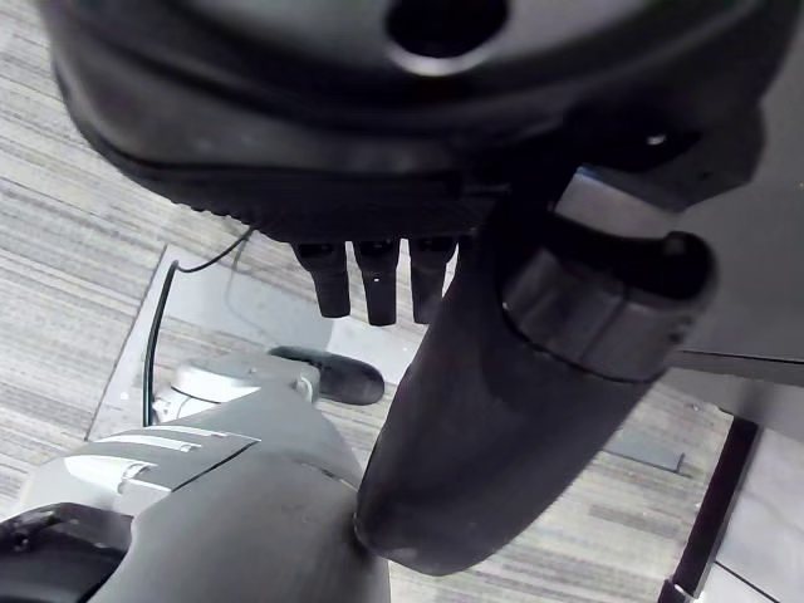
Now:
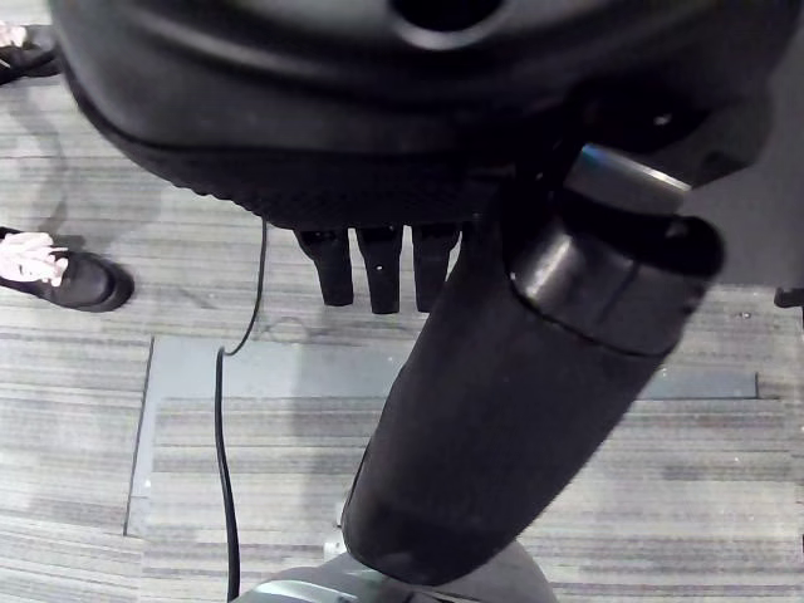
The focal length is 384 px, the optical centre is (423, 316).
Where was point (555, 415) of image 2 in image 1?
on the gripper
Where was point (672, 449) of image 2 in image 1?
[603, 493]
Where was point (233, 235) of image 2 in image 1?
hidden
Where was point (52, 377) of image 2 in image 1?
[33, 250]
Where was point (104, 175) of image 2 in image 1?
hidden
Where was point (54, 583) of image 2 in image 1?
out of view
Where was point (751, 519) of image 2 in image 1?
[636, 559]
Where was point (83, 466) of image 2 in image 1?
[51, 358]
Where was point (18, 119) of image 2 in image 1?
out of view
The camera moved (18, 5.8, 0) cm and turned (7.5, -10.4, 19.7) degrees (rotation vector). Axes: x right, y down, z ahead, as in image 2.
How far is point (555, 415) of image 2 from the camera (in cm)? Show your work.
Match in image 1: it moves with the camera, so can't triangulate
Estimated depth ≈ 5.5 cm
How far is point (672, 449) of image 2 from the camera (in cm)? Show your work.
Match in image 1: (603, 493)
Lens distortion: small
With the camera's turn undone = (603, 493) rotated by (-7.5, 10.4, -19.7) degrees = (784, 485)
Shift in x = 784 - 672 = 112 px
Pixels from centre = 784 - 423 = 361 px
Depth = (focal length * move right - pixels from centre * move ahead) / shift = (384 * 18 - 361 * 0) / 112 = (6912 - 0) / 112 = 6912 / 112 = 61.7 cm
